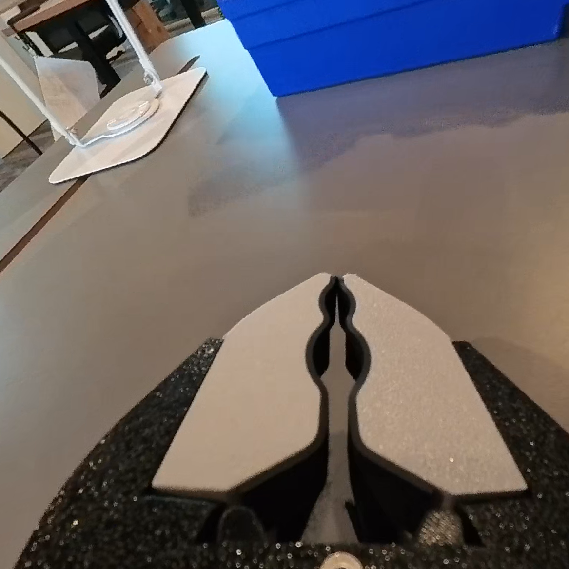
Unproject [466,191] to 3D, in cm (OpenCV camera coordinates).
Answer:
(11.1, -5.6, 22.6)

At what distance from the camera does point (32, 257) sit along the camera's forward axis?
0.41 metres

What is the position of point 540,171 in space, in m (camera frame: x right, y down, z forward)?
(0.149, -0.065, 0.212)

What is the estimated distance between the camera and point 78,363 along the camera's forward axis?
0.28 meters

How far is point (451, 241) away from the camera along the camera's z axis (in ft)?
0.68

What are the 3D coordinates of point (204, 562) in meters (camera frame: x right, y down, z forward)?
(-0.010, 0.036, 0.051)

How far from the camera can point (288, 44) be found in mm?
374

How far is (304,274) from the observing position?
23.9 centimetres

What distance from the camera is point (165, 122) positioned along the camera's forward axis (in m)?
0.51

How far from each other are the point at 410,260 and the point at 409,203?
49mm

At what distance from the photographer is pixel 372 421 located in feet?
0.24

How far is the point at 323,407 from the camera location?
0.08 metres

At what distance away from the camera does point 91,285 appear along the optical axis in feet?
1.10
